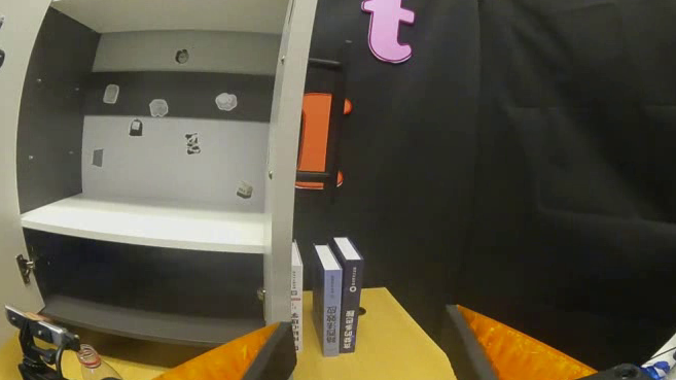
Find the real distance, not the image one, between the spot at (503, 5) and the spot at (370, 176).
About 908 millimeters.
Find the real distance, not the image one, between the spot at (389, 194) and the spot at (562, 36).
About 843 millimeters.
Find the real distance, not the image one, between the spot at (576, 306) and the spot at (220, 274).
About 1015 millimeters.
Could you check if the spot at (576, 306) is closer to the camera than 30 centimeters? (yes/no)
No.
